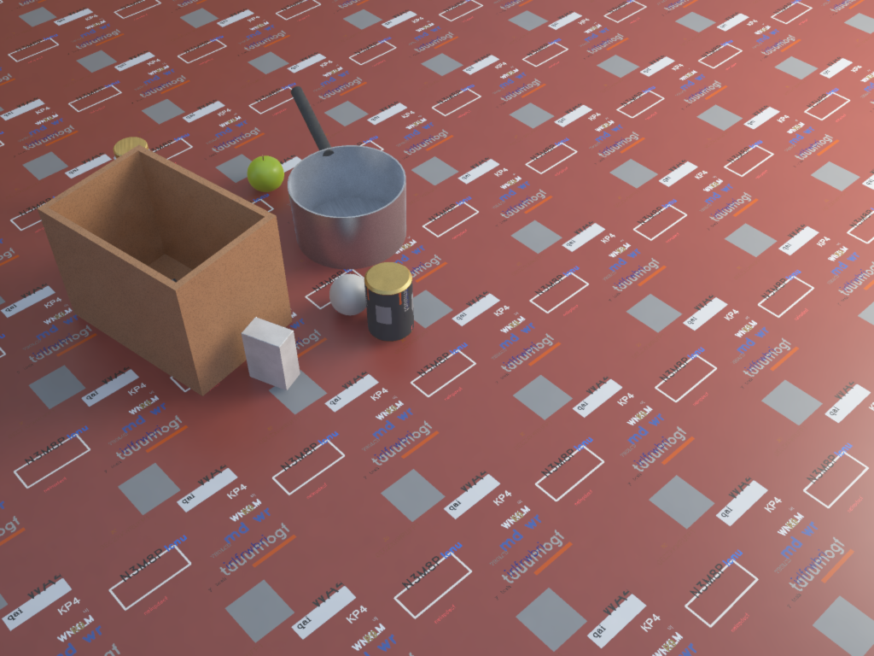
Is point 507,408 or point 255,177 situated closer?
point 507,408

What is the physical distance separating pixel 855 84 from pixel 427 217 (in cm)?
96.7

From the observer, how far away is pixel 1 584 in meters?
1.402

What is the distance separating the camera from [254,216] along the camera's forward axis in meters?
1.598

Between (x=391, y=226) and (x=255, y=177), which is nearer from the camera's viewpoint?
(x=391, y=226)

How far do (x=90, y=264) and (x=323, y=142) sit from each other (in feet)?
1.593

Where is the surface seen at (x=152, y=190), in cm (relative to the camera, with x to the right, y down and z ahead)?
(-46.4, -22.5, 174.9)

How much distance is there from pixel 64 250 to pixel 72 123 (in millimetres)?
609

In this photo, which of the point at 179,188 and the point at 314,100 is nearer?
the point at 179,188

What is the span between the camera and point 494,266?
182.6cm

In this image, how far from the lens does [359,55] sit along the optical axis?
230.6cm

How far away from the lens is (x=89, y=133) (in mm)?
2116

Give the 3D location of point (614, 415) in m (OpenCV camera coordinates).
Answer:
(0.264, 0.130, 1.590)

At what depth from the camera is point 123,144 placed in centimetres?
185.1

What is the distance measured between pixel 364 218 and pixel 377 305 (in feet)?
0.589

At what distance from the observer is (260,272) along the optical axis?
161.2 cm

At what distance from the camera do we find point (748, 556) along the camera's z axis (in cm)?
141.7
